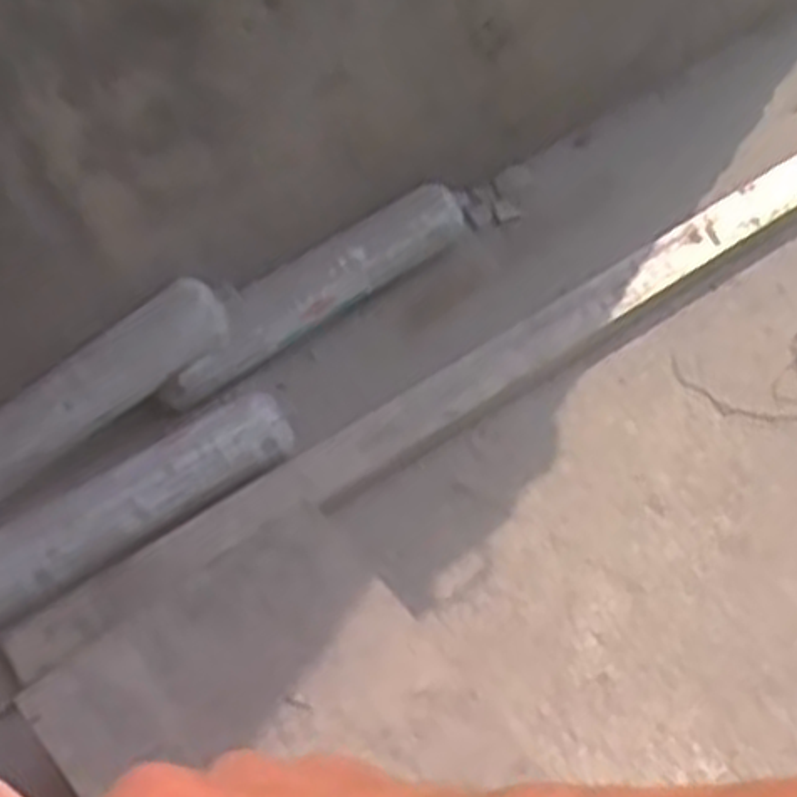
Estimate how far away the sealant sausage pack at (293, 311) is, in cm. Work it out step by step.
Edges: (158, 392), (459, 203)
Physical span ≈ 25.8 cm
Span in the image = √((459 − 158)² + (392 − 203)²) = 355 px
Focal length ≈ 1200 px
Distance = focal length × physical span ÷ span in the image = 1200 × 25.8 ÷ 355 = 87.2 cm
